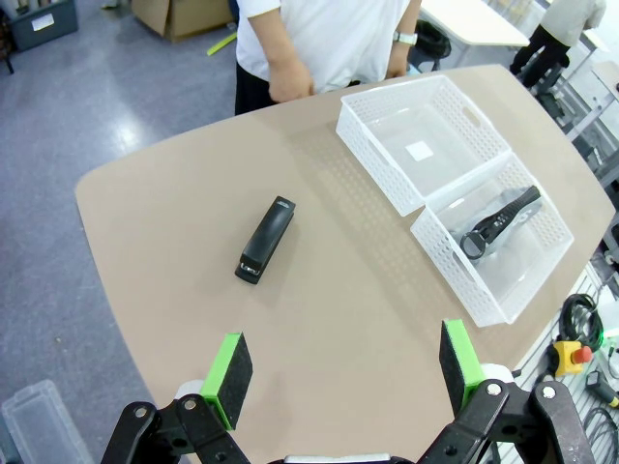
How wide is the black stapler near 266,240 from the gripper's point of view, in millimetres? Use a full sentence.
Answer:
Width-wise, the black stapler near 266,240 comes in at 32 millimetres.
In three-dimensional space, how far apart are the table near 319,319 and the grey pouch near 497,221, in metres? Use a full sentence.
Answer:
The segment joining the table near 319,319 and the grey pouch near 497,221 has a length of 0.303 metres.
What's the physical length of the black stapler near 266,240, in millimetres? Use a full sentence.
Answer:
Based on the photo, the length of the black stapler near 266,240 is estimated at 119 millimetres.
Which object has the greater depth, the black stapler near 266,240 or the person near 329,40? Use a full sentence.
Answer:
Between the black stapler near 266,240 and the person near 329,40, the more distant from the lens is the person.
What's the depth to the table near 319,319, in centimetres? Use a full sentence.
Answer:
In camera coordinates, the table near 319,319 has a depth of 44.6 centimetres.
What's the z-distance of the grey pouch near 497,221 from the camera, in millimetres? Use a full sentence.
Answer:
In camera coordinates, the grey pouch near 497,221 has a depth of 481 millimetres.
